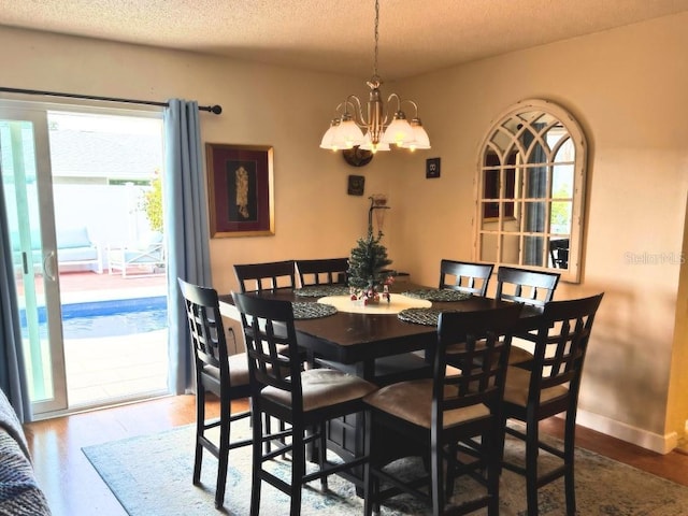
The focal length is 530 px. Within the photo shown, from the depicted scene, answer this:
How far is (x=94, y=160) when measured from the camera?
344 inches

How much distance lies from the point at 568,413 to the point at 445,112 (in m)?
2.65

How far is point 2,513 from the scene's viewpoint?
3.36 feet

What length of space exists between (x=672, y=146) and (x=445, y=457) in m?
2.09

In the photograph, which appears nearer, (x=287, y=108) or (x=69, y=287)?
(x=287, y=108)

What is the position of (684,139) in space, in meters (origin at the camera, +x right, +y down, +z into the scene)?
(1.84, -0.64, 2.86)

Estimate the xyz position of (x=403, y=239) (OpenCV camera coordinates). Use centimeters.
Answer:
(53, -17, 471)

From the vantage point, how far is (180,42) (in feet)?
11.4

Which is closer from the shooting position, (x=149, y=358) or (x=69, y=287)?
(x=149, y=358)

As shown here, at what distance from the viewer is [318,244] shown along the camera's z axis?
446 cm

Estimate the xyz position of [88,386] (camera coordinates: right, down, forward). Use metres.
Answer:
(-2.00, 1.01, 4.14)

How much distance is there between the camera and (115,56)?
3.47 m

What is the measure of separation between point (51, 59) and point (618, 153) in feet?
11.6

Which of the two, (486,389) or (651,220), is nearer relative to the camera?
(486,389)

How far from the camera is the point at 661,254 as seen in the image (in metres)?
3.00

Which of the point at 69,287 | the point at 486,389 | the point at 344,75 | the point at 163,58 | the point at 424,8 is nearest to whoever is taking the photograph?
the point at 486,389

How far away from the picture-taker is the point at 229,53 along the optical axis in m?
3.75

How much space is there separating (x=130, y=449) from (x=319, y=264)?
5.22 ft

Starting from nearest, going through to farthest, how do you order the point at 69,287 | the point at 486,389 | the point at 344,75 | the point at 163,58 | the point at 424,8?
the point at 486,389 < the point at 424,8 < the point at 163,58 < the point at 344,75 < the point at 69,287

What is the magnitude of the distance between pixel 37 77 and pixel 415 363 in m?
2.86

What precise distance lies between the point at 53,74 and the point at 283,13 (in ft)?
5.08

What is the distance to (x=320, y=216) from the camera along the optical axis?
4.44 meters

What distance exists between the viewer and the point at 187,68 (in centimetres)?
372
